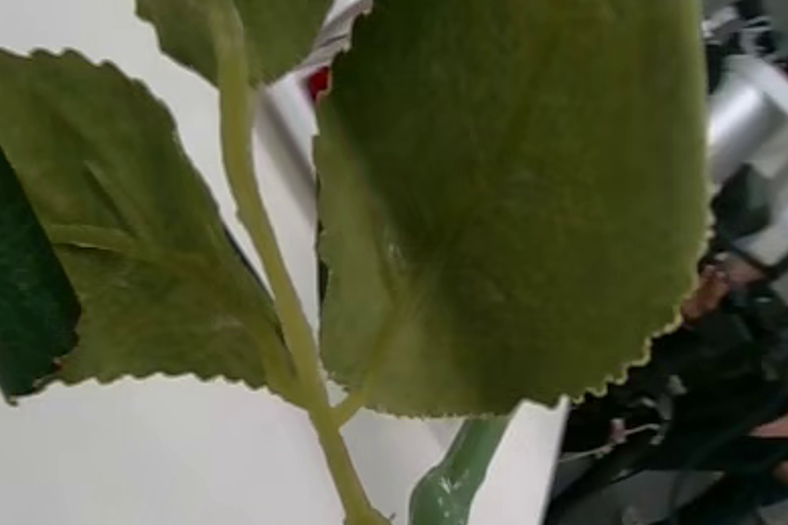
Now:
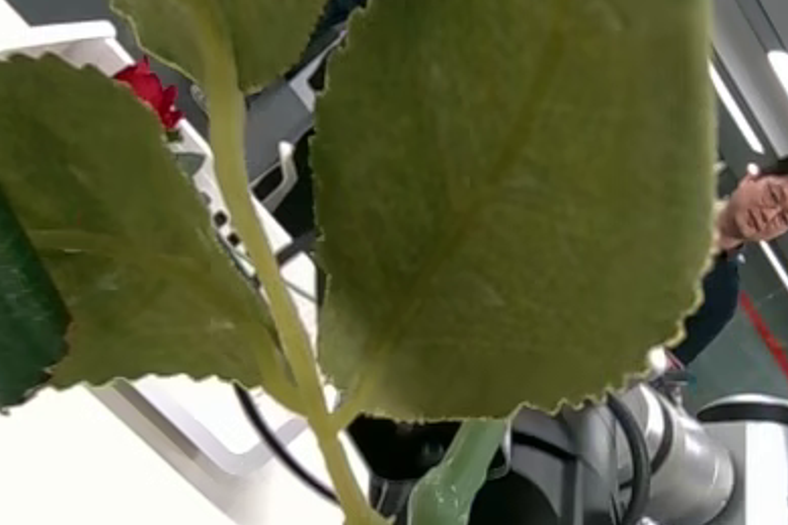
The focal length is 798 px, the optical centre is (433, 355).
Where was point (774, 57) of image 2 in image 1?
out of view
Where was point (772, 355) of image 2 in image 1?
out of view
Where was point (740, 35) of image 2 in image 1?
out of view
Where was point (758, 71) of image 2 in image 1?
out of view
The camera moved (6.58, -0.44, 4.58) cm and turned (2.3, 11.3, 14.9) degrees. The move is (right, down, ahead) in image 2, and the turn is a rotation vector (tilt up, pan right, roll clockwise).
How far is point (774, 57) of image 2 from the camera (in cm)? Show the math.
Match in image 1: out of view, so can't triangulate
Depth by eye ≈ 483.0 cm
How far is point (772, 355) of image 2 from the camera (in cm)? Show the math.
Match in image 1: out of view, so can't triangulate
Depth by eye ≈ 505.8 cm
